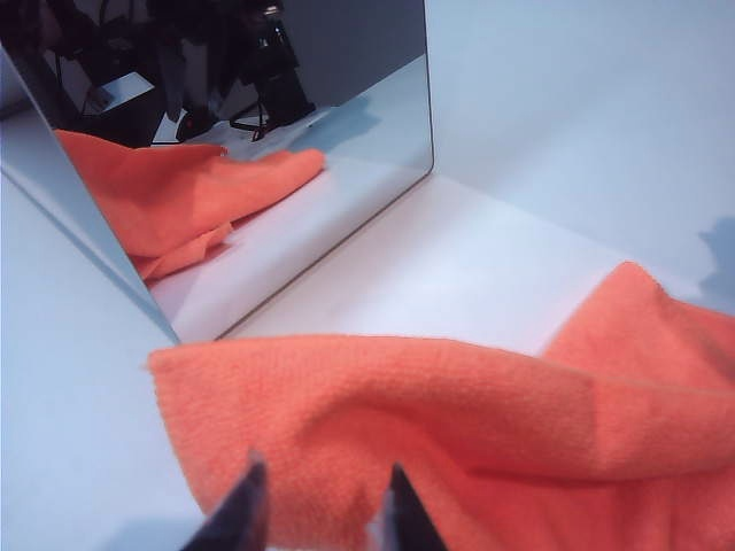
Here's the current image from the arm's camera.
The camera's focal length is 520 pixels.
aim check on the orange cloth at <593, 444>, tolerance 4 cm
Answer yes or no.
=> No.
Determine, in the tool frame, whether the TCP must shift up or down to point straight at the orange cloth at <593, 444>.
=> Down.
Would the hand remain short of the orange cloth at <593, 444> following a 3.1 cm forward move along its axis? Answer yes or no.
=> Yes.
